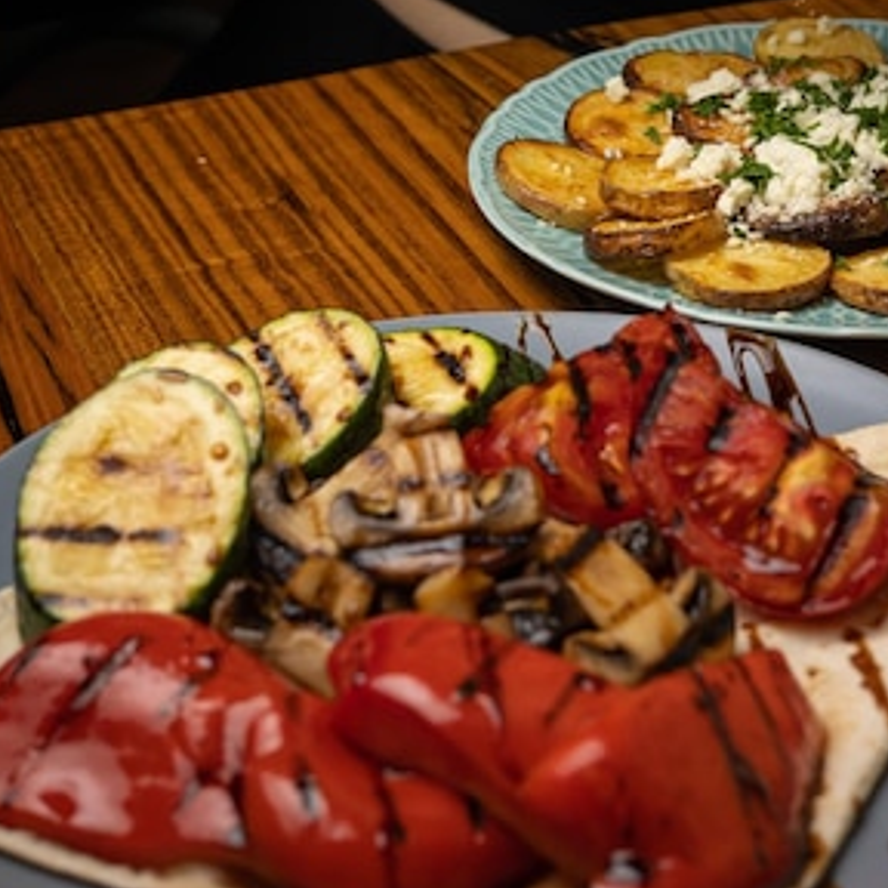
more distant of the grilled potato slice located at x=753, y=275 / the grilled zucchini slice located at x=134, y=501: The grilled potato slice
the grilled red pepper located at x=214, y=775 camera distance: 803 mm
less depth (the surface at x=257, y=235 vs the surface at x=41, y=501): The surface at x=41, y=501
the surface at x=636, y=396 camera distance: 914 mm
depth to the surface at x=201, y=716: 807 mm
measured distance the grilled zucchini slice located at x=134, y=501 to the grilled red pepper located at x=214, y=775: 93 mm
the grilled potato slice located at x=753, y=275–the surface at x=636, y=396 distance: 157 mm
